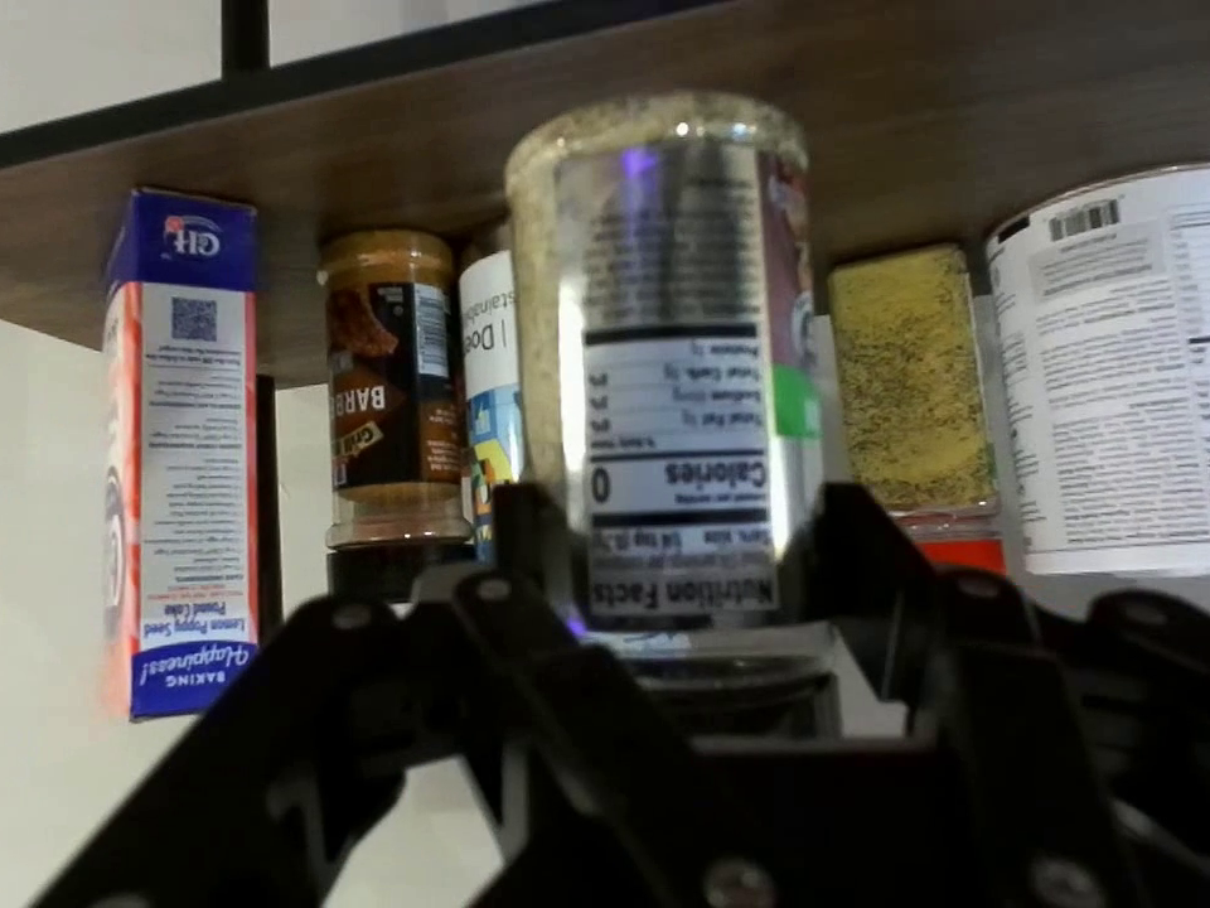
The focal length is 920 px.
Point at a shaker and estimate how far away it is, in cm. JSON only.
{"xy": [676, 377], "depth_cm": 14.4}
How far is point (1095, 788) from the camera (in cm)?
8.0
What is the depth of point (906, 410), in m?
0.39
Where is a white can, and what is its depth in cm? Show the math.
Location: (1155, 367)
Opposite edges: (1145, 172), (1167, 573)
Apparent size = √((1167 − 1145)² + (573 − 172)²) = 402 px
Real size ≈ 13.2 cm
Depth = focal length × real size / apparent size = 920 × 13.2 / 402 = 30.2 cm
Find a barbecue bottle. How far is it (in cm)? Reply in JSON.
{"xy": [395, 391], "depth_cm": 33.6}
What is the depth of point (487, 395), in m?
0.33
